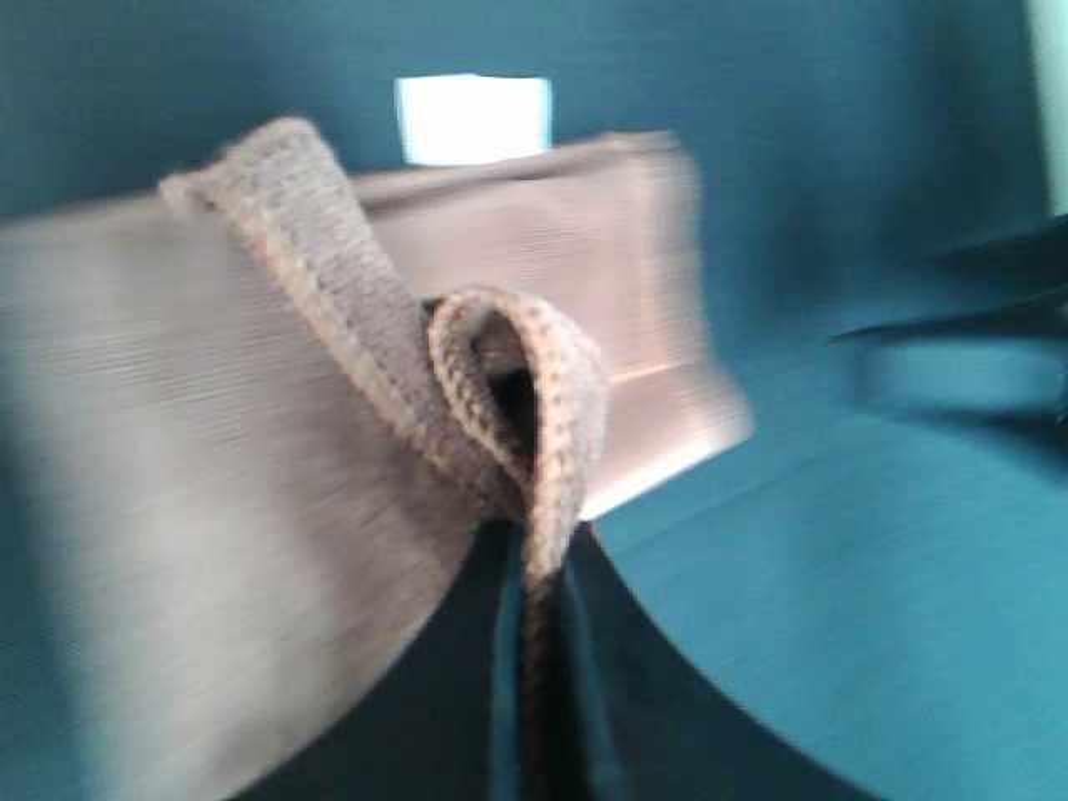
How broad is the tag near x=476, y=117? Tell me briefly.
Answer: The physical width of the tag near x=476, y=117 comes out to 2.6 cm.
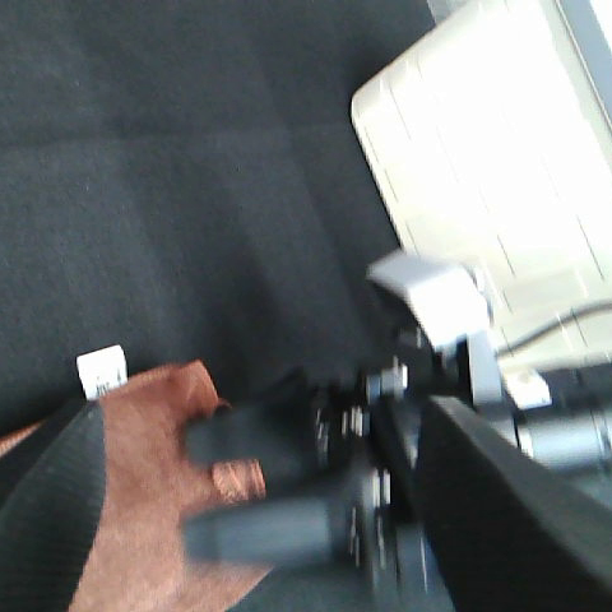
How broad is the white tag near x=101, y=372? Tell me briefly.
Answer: The physical width of the white tag near x=101, y=372 comes out to 2.7 cm.
